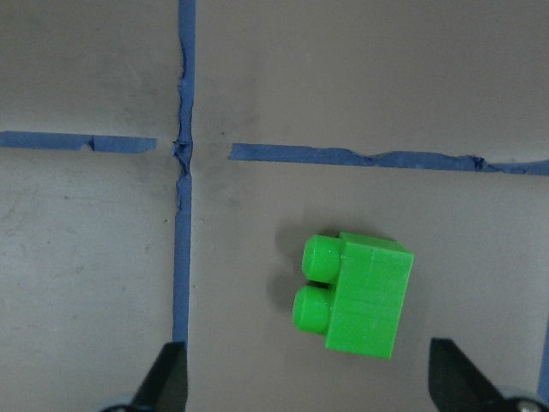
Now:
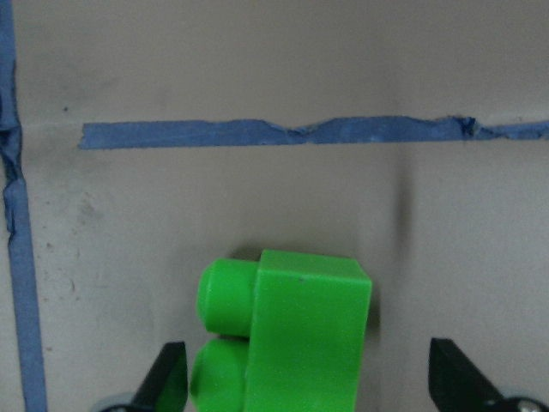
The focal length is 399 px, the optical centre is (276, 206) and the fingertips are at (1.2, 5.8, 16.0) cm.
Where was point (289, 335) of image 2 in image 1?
[361, 283]
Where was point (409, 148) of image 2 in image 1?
[440, 173]
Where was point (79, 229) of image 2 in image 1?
[223, 210]
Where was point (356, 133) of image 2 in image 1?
[407, 162]
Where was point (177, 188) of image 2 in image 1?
[289, 188]
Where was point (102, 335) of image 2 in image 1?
[229, 279]
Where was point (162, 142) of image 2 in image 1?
[282, 159]
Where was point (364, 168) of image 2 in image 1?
[410, 184]
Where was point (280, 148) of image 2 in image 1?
[357, 167]
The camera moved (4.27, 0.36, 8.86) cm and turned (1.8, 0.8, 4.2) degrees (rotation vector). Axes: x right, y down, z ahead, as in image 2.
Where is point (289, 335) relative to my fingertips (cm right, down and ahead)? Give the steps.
Match in image 1: (361, 283)
Lens distortion: small
Corrected for the turn = (361, 283) rotated by (-1.8, -0.8, -4.2) degrees = (362, 290)
Shift in x = 362 − 289 = 73 px
Pixels from centre = 362 − 276 = 86 px
Depth = (focal length × move right − pixels from centre × move ahead) / shift = (399 × 4.27 − 86 × 8.86) / 73 = (1703.73 − 761.96) / 73 = 941.77 / 73 = 12.9 cm
Right of the camera = (x − centre x) × depth / focal length = (289 − 276) × 12.9 / 399 = 0.4 cm
Down from the camera = (y − centre y) × depth / focal length = (335 − 206) × 12.9 / 399 = 4.2 cm
Offset = (right, down, depth) − fingertips = (0.4, 4.2, 12.9) − (1.2, 5.8, 16.0) = (-0.8, -1.6, -3.1) cm
If I closed now, would that point be between the fingertips? no
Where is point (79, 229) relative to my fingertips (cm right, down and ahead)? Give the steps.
Match in image 1: (223, 210)
Lens distortion: small
Corrected for the turn = (223, 210) rotated by (-1.8, -0.8, -4.2) degrees = (218, 227)
Shift in x = 218 − 79 = 139 px
Pixels from centre = 218 − 276 = -58 px
Depth = (focal length × move right − pixels from centre × move ahead) / shift = (399 × 4.27 − (-58) × 8.86) / 139 = (1703.73 − (-513.88)) / 139 = 2217.61 / 139 = 16.0 cm
Right of the camera = (x − centre x) × depth / focal length = (79 − 276) × 16.0 / 399 = -7.9 cm
Down from the camera = (y − centre y) × depth / focal length = (229 − 206) × 16.0 / 399 = 0.9 cm
Offset = (right, down, depth) − fingertips = (-7.9, 0.9, 16.0) − (1.2, 5.8, 16.0) = (-9.1, -4.9, 0.0) cm
If I closed now, would that point be between the fingertips? no
